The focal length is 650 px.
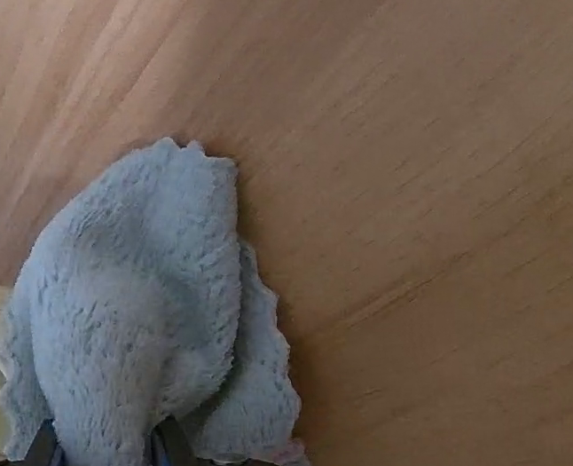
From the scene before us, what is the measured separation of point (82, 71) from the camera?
0.672 feet

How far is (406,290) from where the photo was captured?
0.141 metres

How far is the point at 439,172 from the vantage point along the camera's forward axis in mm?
128

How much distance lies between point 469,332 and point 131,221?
3.24 inches

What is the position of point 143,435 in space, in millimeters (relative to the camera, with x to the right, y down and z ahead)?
(-26, 38, 119)

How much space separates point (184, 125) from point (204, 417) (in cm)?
7.8

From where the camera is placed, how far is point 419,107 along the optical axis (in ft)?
0.418

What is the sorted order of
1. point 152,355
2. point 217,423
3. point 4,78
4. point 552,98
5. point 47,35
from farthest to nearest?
1. point 4,78
2. point 47,35
3. point 217,423
4. point 152,355
5. point 552,98

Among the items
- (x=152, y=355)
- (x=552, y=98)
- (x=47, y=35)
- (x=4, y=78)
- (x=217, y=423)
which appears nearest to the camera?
(x=552, y=98)

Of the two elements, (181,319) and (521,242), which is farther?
(181,319)

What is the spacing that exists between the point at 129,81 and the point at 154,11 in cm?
2.6

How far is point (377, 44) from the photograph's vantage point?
0.130m

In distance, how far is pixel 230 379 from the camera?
0.153m

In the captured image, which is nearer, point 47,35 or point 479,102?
point 479,102

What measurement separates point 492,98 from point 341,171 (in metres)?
0.041

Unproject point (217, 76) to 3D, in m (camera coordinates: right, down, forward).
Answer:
(-0.016, -0.039, 0.164)

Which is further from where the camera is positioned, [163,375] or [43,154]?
[43,154]

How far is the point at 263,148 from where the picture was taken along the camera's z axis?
15.9 cm

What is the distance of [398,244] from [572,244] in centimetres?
4.0

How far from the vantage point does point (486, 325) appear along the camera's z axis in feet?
0.420

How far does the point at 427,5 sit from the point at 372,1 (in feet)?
0.042

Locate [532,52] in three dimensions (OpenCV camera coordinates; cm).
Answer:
(4.5, -3.1, 10.7)

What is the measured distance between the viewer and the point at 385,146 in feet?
0.445
